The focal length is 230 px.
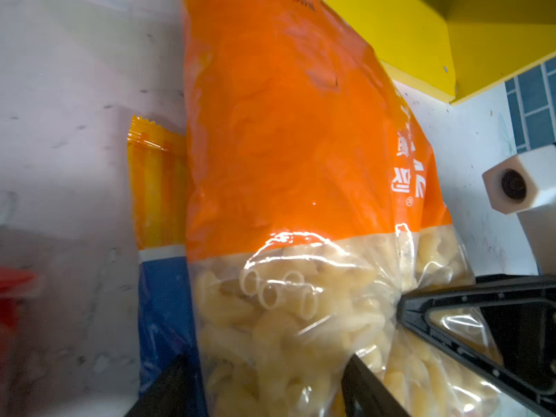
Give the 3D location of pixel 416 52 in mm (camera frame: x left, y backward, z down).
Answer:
(-168, -316, -177)

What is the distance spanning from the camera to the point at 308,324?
0.07 metres

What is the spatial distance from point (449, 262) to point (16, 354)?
22.0 centimetres

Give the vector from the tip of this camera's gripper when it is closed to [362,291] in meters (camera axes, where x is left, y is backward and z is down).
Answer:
(-0.040, -0.001, -0.028)

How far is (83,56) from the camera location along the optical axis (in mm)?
122

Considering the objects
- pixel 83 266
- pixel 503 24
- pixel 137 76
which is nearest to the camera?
pixel 83 266

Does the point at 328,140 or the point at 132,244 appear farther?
the point at 132,244

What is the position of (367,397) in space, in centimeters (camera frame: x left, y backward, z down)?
(-2.7, -6.8, 5.3)

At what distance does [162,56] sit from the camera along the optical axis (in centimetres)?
14.6

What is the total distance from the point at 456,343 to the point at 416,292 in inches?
1.08

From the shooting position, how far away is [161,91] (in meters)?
0.14

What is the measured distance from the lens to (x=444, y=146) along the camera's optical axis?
0.35 metres

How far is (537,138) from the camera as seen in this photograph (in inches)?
22.21

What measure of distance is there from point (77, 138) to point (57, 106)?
1.6 centimetres

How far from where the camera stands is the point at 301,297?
74 mm

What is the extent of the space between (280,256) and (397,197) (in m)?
0.07

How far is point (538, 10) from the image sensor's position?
311 millimetres

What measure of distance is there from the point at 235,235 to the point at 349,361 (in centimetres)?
6.1

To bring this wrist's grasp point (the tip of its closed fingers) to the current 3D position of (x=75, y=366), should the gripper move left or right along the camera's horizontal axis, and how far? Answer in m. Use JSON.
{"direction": "left", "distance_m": 0.085}

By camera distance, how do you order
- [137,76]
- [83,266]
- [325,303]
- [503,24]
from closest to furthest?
[325,303] → [83,266] → [137,76] → [503,24]

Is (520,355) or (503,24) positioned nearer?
(520,355)

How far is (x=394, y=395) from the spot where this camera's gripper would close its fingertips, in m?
0.06

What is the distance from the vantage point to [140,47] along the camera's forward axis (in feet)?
0.46

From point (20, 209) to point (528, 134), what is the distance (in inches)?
32.90

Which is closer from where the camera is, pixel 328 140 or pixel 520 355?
pixel 328 140

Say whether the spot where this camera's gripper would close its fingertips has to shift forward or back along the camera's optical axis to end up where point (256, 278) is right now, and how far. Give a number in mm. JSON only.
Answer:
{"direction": "back", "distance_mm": 19}

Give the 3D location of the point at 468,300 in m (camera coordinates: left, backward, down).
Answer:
(-0.098, -0.125, 0.045)
